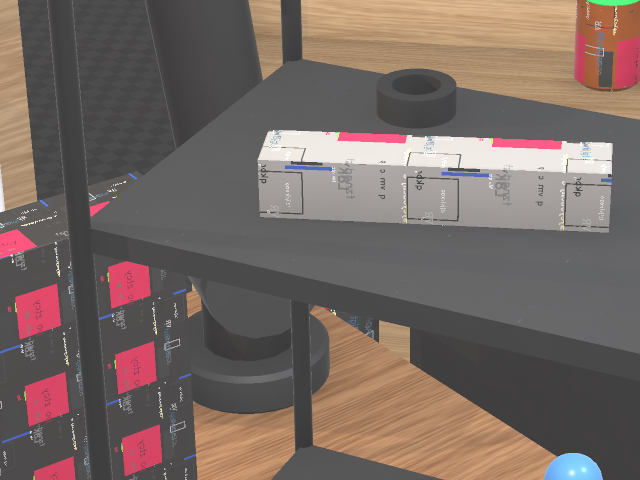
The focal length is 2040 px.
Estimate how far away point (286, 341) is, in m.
1.630
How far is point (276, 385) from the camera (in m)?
1.604
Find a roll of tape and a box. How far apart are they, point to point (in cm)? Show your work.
Roll of tape: at (416, 98), depth ≈ 128.9 cm
Box: at (436, 180), depth ≈ 116.4 cm
Difference across the image ≈ 5.6 cm
Depth difference = 128.9 - 116.4 = 12.5 cm
Straight-line distance = √(difference across the image² + depth difference²) = √(5.6² + 12.5²) = 13.7 cm
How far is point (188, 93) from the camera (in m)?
1.506
